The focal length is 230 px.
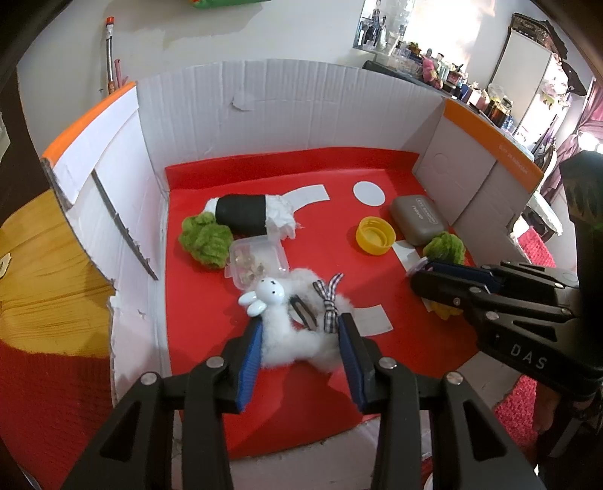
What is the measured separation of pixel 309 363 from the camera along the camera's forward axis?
0.375 feet

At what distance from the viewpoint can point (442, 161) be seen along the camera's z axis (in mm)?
193

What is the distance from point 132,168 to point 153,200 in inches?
1.48

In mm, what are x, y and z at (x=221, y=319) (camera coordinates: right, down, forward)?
(-46, 33, 122)

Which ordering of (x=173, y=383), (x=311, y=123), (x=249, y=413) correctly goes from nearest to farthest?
(x=173, y=383) → (x=249, y=413) → (x=311, y=123)

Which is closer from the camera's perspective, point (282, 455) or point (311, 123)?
point (282, 455)

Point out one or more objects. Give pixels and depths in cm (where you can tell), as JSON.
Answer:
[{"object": "fuzzy green tuft", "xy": [205, 241], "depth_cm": 12.5}, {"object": "wooden worktop", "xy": [42, 256]}, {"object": "black-and-white checked ribbon bow", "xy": [330, 298], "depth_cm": 12.3}, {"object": "fluffy white plush rabbit", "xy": [290, 332], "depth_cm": 10.9}, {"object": "corrugated cardboard box", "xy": [286, 113], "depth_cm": 15.3}]

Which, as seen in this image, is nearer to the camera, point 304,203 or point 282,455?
point 282,455

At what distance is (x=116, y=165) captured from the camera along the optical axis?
8.2cm

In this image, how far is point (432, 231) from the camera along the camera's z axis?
0.535ft

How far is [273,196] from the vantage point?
0.155 meters

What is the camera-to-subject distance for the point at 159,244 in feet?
0.459

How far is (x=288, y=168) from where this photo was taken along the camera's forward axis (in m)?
0.193

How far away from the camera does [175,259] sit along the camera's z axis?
0.139 metres

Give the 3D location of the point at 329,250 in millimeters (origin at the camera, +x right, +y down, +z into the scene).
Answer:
(19, -8, 162)

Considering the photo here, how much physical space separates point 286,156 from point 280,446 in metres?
0.205

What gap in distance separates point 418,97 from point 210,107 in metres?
0.183

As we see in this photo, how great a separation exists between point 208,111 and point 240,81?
0.031m
